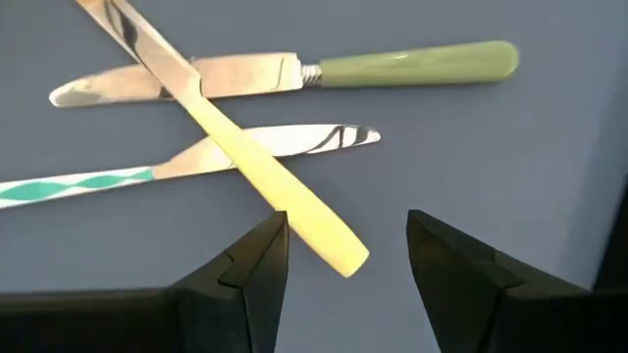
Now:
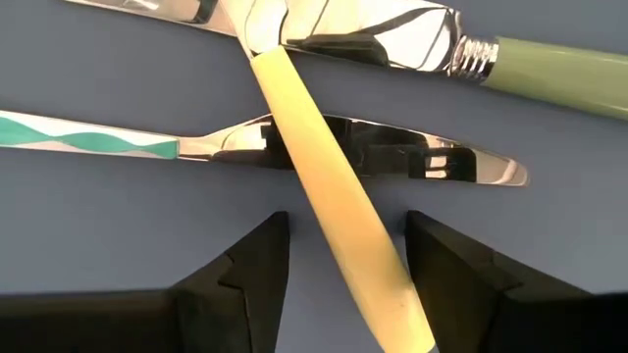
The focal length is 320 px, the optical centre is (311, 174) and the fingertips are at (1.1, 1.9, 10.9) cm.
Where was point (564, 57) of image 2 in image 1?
[365, 60]
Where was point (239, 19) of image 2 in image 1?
[175, 89]
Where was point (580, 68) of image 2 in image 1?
[374, 64]
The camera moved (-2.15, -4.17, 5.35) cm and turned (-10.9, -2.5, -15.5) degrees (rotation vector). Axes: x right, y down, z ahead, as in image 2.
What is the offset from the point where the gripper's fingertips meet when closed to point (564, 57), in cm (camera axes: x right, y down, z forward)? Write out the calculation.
Same point in image 1: (365, 60)
Lens distortion: small
Corrected for the turn = (365, 60) rotated by (10.9, 2.5, 15.5) degrees = (425, 8)
Parallax in x = 425 - 564 = -139 px
Pixels from centre = 425 - 311 = 114 px
Depth = (focal length * move right - pixels from centre * move ahead) / parallax = (320 * (-2.15) - 114 * 5.35) / (-139) = (-688 - 609.9) / (-139) = -1297.9 / (-139) = 9.3 cm
Right of the camera = (x - centre x) * depth / focal length = (564 - 311) * 9.3 / 320 = 7.4 cm
Down from the camera = (y - centre y) * depth / focal length = (57 - 174) * 9.3 / 320 = -3.4 cm
From the fingertips = (right, down, depth) - fingertips = (7.4, -3.4, 9.3) - (1.1, 1.9, 10.9) = (6.3, -5.3, -1.6) cm
Would closing now pinch that exact spot? no
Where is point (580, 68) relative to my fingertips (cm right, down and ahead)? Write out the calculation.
Same point in image 1: (374, 64)
Lens distortion: small
Corrected for the turn = (374, 64) rotated by (10.9, 2.5, 15.5) degrees = (433, 15)
Parallax in x = 433 - 580 = -147 px
Pixels from centre = 433 - 311 = 122 px
Depth = (focal length * move right - pixels from centre * move ahead) / parallax = (320 * (-2.15) - 122 * 5.35) / (-147) = (-688 - 652.7) / (-147) = -1340.7 / (-147) = 9.1 cm
Right of the camera ~ 7.8 cm
Down from the camera ~ -3.1 cm
From the fingertips = (right, down, depth) - fingertips = (7.8, -3.1, 9.1) - (1.1, 1.9, 10.9) = (6.7, -5.0, -1.8) cm
Would closing now pinch that exact spot? no
